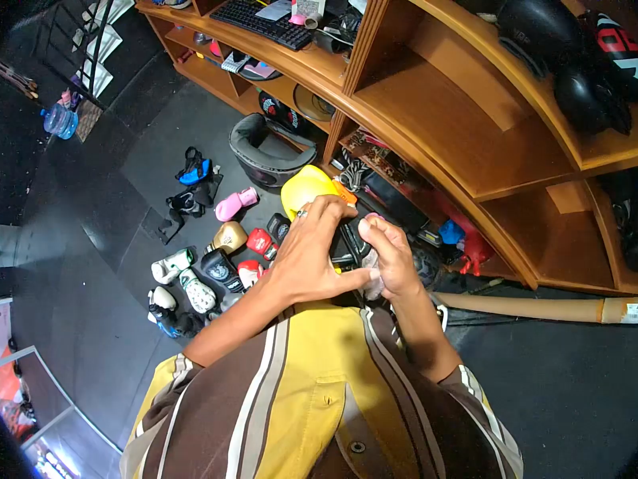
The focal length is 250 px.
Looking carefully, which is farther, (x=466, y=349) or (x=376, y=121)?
(x=466, y=349)

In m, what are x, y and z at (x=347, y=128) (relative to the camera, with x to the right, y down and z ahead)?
(0.122, -0.480, 0.985)

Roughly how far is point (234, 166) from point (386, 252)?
1.366 m

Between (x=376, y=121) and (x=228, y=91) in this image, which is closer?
(x=376, y=121)

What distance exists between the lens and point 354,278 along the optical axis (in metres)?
0.282

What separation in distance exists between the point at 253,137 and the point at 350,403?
135.6 centimetres

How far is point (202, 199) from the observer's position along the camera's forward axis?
133.6 cm

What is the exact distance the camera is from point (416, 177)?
929mm

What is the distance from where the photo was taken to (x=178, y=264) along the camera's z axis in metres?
1.302

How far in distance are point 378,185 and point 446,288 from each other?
0.803m

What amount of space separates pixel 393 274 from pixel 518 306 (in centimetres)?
88.4

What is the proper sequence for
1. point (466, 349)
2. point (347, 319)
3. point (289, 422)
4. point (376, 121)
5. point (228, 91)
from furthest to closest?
point (228, 91)
point (466, 349)
point (376, 121)
point (347, 319)
point (289, 422)

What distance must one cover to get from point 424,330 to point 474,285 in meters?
0.962

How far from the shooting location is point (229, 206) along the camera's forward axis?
1.250 m

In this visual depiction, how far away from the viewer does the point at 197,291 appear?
1277 mm

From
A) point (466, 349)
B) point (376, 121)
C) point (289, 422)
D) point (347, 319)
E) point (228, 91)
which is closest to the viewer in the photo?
point (289, 422)

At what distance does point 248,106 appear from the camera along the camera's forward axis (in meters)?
1.292

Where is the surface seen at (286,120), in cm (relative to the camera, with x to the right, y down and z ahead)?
(-18.5, -64.1, 121.7)

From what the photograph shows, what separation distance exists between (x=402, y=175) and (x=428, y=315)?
753 millimetres

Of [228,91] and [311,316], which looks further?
[228,91]

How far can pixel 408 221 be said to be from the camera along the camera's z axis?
50.50 inches

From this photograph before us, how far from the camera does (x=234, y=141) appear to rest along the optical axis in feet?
3.598

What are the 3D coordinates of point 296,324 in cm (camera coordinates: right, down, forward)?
(-3.3, 12.1, 33.5)
